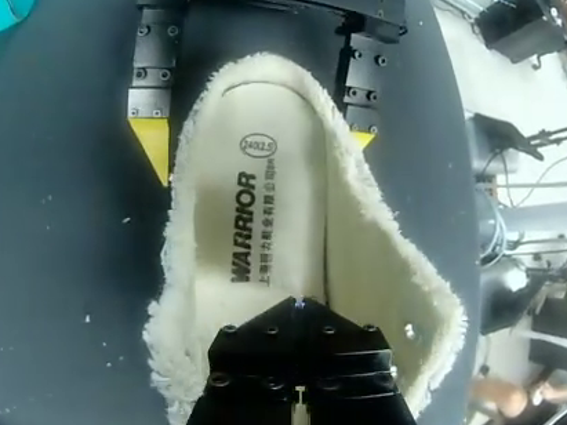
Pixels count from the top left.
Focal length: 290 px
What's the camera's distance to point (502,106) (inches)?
53.7 inches.
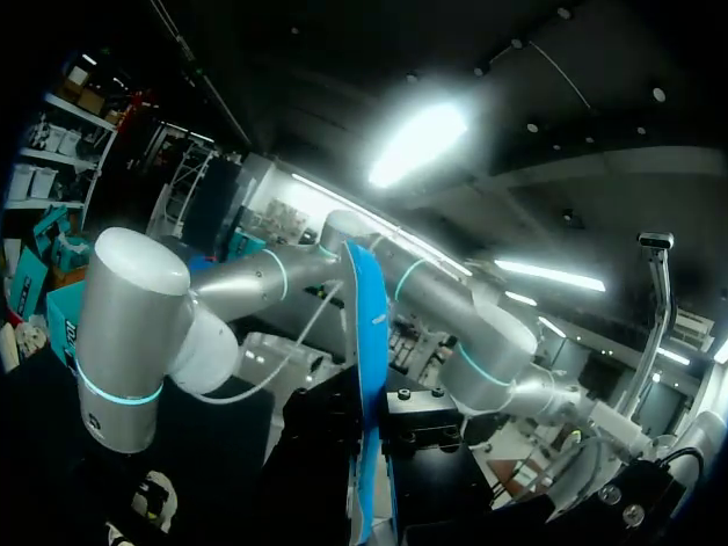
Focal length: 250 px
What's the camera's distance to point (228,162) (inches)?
61.6 inches.
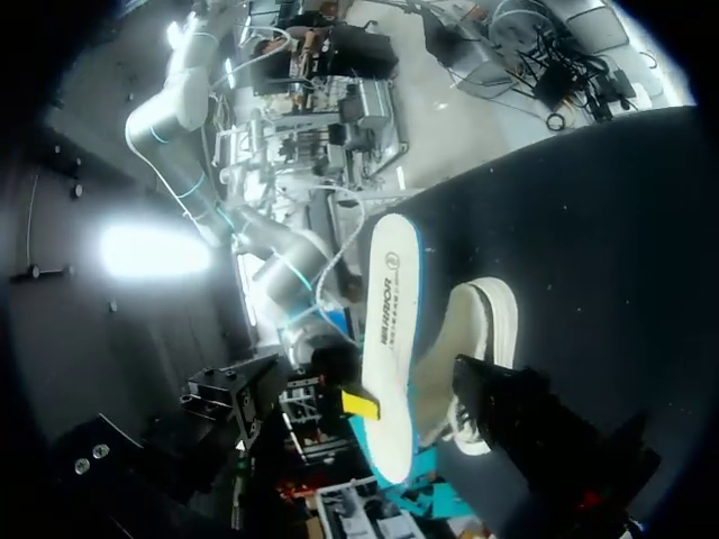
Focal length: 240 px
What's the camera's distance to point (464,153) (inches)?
42.9 inches.
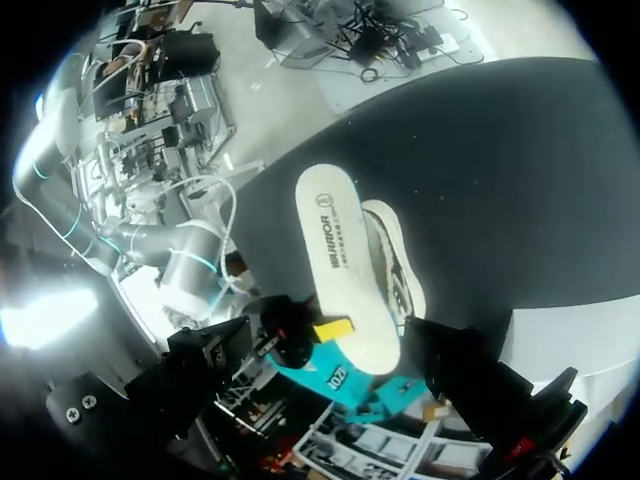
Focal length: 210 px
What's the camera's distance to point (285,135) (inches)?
48.1 inches.
